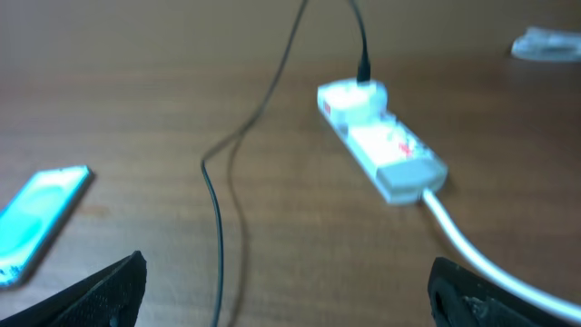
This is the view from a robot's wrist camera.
- Is the white adapter at (404,168) sitting left or right of the fingertips? Format: JSON
- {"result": "right"}
- I want to know how far the phone is from the camera. Use mm. Format: JSON
- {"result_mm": 289}
- Estimate the left/right move needed to align the gripper with the phone. Use mm. Format: JSON Use signs: + is right.
- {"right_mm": -254}
- how much further forward from the jaw tips to the white adapter at (404,168)
Use mm. Format: JSON
- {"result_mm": 176}
